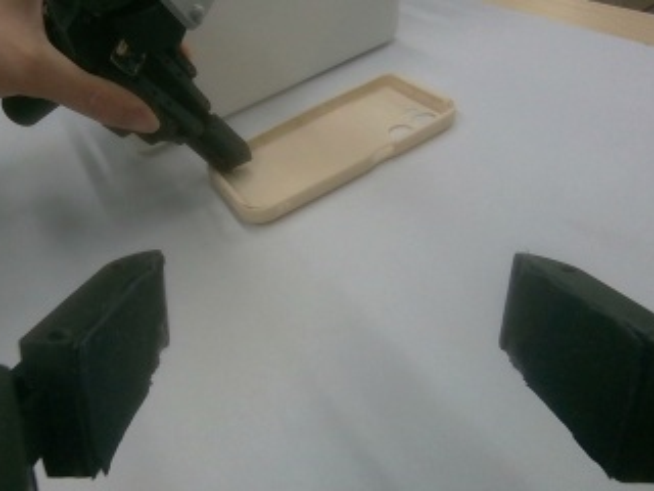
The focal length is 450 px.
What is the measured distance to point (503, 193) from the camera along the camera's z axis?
0.268 meters

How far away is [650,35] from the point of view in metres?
0.401

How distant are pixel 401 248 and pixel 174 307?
12.9 cm

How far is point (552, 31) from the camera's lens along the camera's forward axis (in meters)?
0.387

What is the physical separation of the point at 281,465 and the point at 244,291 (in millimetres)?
93

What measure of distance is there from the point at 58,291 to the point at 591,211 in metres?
0.310

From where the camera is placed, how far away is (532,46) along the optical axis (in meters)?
0.374

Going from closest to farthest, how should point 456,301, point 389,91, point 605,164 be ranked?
point 456,301 → point 605,164 → point 389,91

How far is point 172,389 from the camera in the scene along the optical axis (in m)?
0.208

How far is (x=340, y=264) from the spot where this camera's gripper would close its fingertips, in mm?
134

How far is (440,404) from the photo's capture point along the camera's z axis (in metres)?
0.191

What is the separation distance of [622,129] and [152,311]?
31.2 cm

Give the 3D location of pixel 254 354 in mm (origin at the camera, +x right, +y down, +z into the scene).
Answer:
(-36, 54, 216)

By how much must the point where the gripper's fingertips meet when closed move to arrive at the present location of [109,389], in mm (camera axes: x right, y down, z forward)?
(-35, 17, -44)

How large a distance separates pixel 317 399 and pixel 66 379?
0.488 ft

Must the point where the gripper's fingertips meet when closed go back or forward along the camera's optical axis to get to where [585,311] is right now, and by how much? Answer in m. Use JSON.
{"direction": "back", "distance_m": 0.034}

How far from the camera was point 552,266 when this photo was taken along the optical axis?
0.296ft

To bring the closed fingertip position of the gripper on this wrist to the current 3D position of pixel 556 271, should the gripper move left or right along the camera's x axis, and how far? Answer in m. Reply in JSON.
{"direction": "right", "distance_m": 0.044}

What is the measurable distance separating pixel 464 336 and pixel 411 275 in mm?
42

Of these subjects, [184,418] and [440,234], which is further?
[440,234]

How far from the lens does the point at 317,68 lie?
1.233 ft

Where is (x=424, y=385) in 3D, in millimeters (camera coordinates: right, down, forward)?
(42, 61, 197)

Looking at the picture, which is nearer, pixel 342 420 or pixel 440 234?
pixel 342 420

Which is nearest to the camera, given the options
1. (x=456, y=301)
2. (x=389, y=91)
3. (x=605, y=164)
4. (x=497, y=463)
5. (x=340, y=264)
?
(x=497, y=463)

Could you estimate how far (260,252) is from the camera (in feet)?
0.852

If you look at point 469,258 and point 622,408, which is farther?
point 469,258

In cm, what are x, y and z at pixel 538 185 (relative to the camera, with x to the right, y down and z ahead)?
(12.3, -3.5, 26.8)
